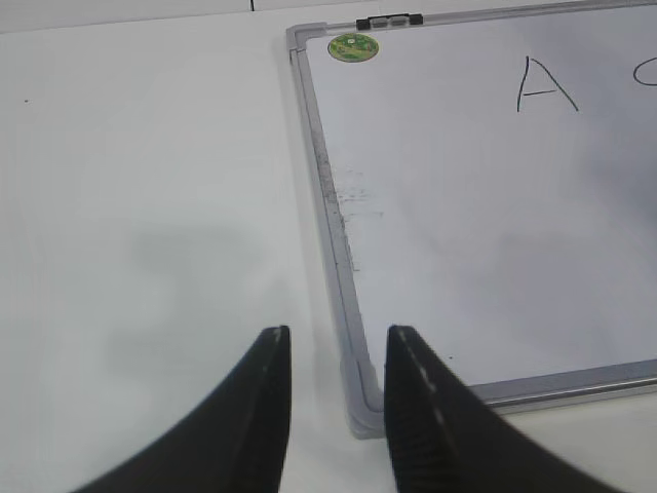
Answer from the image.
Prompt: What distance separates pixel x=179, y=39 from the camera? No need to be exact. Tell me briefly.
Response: The estimated depth of pixel x=179, y=39 from the camera is 57 cm.

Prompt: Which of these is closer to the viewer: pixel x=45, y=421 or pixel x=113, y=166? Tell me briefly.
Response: In the depth comparison of pixel x=45, y=421 and pixel x=113, y=166, the closer one is pixel x=45, y=421.

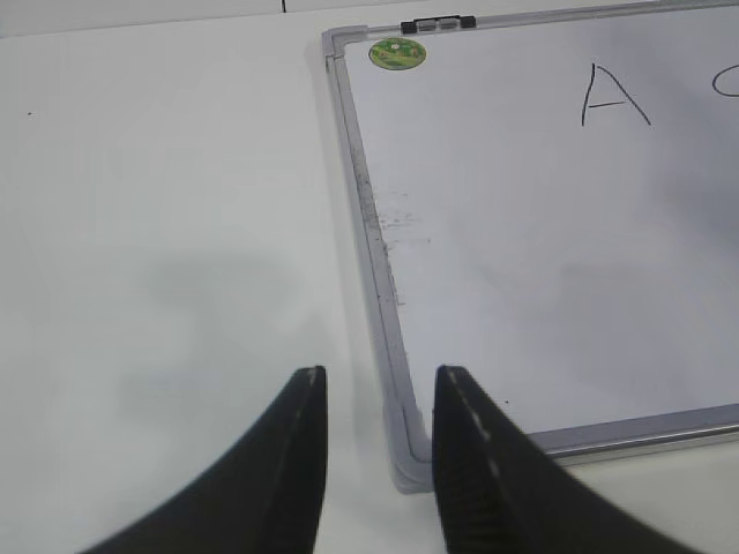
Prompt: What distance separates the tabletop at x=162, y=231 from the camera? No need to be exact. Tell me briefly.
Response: The estimated depth of the tabletop at x=162, y=231 from the camera is 42 cm.

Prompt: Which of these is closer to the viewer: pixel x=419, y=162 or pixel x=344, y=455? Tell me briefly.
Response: In the depth comparison of pixel x=419, y=162 and pixel x=344, y=455, the closer one is pixel x=344, y=455.

